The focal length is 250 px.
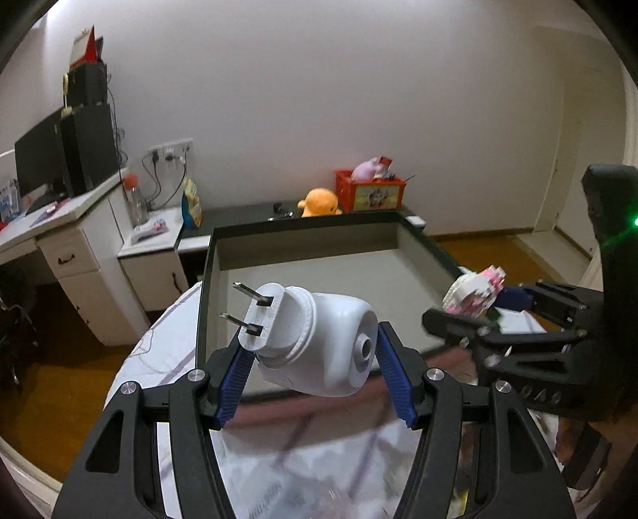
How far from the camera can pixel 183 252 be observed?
91.8cm

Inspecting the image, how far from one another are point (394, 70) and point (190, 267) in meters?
1.43

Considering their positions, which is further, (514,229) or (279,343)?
(514,229)

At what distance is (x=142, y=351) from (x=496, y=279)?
0.33 metres

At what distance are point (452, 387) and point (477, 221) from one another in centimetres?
224.5

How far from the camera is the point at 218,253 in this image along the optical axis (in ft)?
1.02

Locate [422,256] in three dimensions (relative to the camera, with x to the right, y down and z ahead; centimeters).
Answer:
(14.8, -0.9, 31.3)

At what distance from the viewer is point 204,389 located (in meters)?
0.07

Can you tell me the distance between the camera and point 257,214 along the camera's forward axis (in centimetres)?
114.4

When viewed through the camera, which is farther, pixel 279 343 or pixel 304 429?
pixel 304 429

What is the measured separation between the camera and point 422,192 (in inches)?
58.19

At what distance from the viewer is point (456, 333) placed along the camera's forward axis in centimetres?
11.3

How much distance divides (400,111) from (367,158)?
354mm

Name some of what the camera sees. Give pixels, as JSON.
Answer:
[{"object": "small green light", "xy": [636, 222]}]

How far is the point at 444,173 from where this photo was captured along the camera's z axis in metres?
1.43

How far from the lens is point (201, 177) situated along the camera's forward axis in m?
1.09

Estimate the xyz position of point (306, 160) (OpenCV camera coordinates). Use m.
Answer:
(-0.036, -0.526, 1.190)
